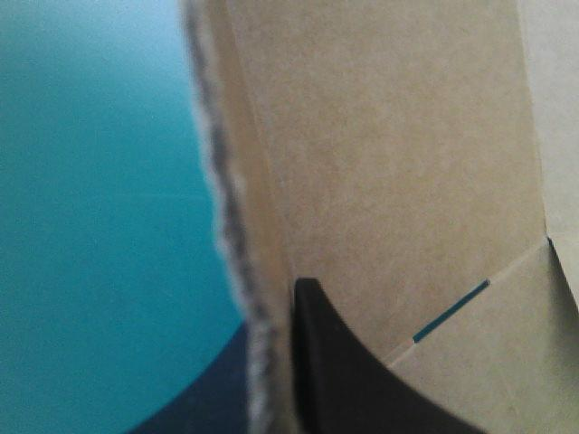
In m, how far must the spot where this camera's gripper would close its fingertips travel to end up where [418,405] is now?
0.06

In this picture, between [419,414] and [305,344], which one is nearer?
[419,414]

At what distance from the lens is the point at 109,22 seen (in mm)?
348

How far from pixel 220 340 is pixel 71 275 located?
14.2cm

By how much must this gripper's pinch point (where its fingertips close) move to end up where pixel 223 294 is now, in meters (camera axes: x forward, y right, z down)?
(0.212, -0.048, 0.043)

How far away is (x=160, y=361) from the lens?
352mm

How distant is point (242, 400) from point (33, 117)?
1.275 ft

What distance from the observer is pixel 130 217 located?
1.165ft

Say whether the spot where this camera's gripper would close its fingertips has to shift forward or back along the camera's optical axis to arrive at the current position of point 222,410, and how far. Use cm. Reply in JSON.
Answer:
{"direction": "back", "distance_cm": 5.7}

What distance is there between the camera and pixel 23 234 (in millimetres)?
391

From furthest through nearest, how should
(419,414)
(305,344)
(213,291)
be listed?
(213,291), (305,344), (419,414)

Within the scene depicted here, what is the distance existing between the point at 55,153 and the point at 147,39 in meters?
0.12

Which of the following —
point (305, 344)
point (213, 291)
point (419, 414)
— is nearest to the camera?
point (419, 414)

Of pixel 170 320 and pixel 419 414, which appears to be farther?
pixel 170 320

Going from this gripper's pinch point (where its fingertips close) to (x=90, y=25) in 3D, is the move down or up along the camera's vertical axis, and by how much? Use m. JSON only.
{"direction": "up", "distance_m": 0.164}

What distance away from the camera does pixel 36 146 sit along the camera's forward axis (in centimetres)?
38.1

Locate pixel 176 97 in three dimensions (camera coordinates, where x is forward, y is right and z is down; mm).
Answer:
(335, -81, -73)

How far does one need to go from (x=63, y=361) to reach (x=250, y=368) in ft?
1.23

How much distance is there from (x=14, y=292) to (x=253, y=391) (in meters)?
0.41

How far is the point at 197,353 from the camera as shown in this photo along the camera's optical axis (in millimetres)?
341

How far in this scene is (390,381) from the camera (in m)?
0.07

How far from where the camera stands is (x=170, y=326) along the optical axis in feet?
1.14

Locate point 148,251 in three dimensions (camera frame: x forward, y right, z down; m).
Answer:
(0.351, -0.107, 0.045)

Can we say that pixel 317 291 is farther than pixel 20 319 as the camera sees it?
No

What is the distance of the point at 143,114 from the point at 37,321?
20.7cm

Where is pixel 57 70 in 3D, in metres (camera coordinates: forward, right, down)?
(0.370, -0.187, -0.102)

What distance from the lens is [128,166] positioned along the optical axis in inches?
13.88
